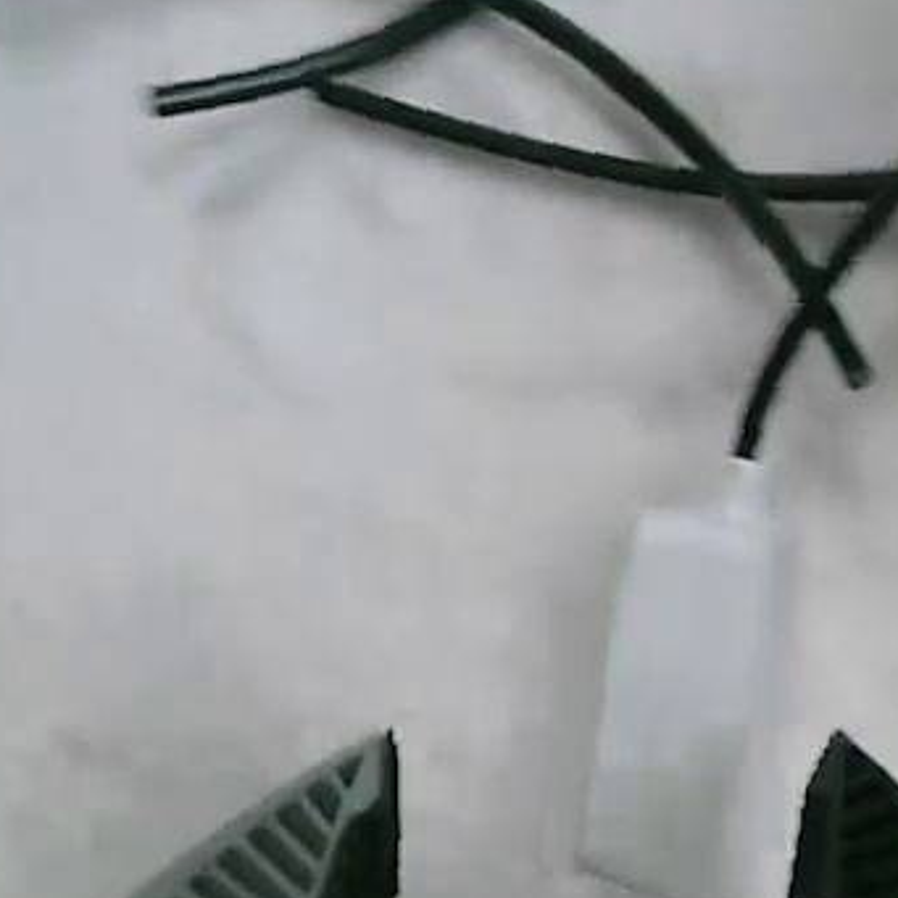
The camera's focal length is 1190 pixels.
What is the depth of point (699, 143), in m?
0.165
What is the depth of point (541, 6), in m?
0.175
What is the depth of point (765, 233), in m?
0.157
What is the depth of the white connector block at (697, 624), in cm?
17.0
